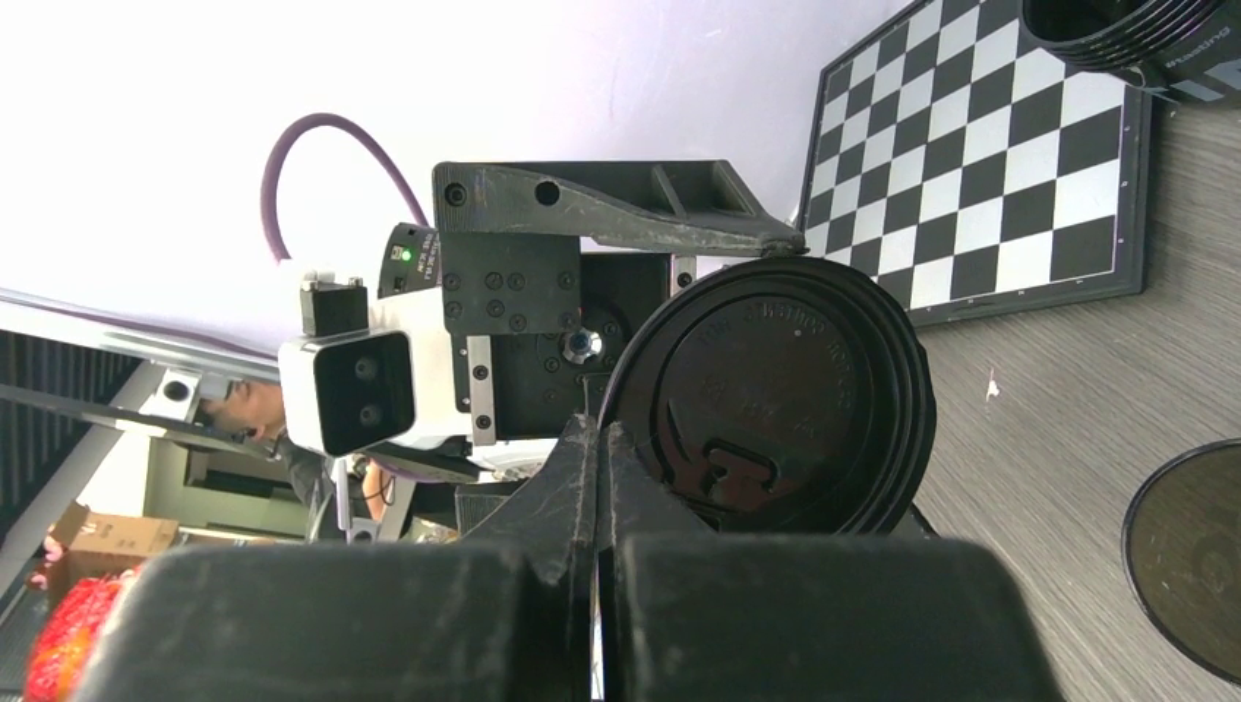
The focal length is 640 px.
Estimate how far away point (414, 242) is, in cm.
30.1
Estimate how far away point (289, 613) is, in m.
0.031
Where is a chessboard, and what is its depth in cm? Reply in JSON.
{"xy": [975, 186], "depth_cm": 45.7}
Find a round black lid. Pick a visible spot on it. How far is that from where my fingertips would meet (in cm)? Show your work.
Where the fingertips would meet: pixel (600, 436), depth ≈ 14.9 cm
Round black lid: pixel (1183, 518), depth ≈ 24.7 cm
Forward = object depth - fingertip depth = 24.7 - 14.9 = 9.8 cm
Right of the fingertips ≈ 22.8 cm
Down from the fingertips ≈ 4.5 cm
Distance = √(forward² + right² + down²) = √(9.8² + 22.8² + 4.5²) = 25.2 cm
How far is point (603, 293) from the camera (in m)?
0.245
